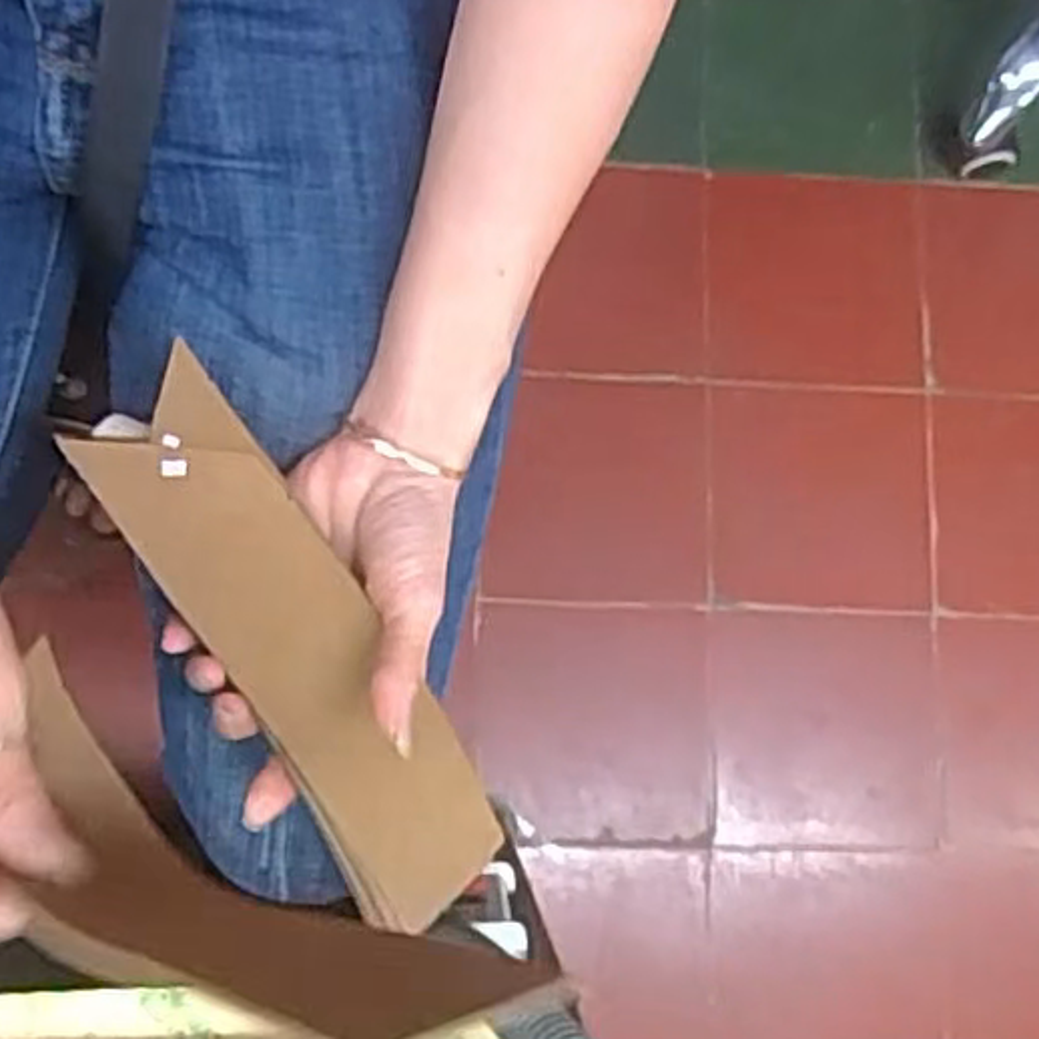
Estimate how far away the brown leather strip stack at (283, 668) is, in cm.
47.4
